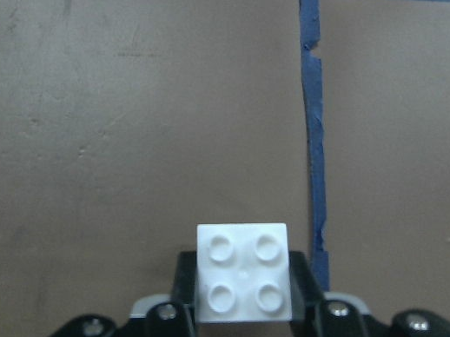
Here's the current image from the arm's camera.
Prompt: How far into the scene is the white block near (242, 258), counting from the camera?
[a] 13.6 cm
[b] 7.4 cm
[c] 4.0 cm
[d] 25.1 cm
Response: a

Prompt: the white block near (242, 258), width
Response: 3.1 cm

